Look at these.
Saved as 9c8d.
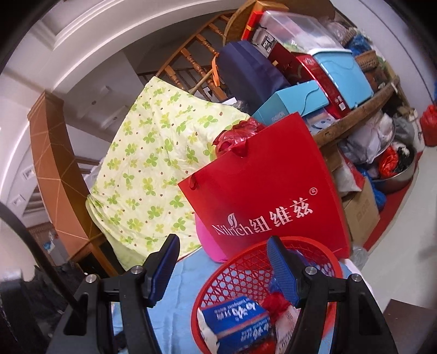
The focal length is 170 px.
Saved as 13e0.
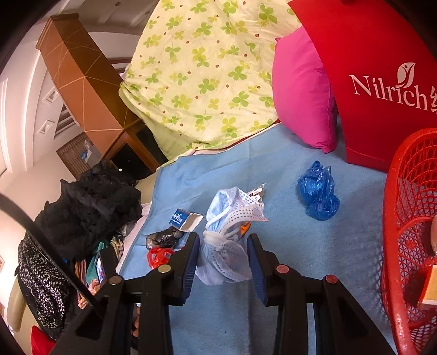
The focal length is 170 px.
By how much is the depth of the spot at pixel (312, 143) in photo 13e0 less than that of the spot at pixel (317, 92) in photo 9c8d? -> 3.5 in
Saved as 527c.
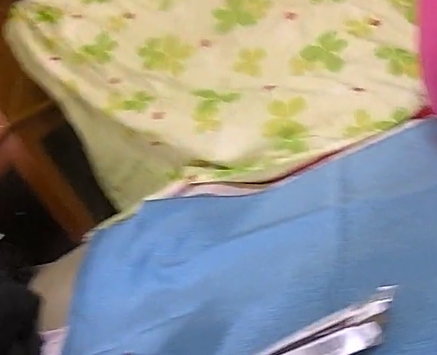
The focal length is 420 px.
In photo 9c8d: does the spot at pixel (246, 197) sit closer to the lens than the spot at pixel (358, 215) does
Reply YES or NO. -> YES
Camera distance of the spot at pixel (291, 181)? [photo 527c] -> 26.0 in
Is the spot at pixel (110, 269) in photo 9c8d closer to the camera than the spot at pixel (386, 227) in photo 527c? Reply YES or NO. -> NO
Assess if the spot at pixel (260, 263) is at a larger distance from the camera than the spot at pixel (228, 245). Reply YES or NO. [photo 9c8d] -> NO
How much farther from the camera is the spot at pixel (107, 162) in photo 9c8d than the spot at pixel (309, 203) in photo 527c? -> 26.0 in
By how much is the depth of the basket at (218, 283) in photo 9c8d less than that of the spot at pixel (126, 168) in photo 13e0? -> 33.3 in
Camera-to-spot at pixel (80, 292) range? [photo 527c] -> 27.7 in
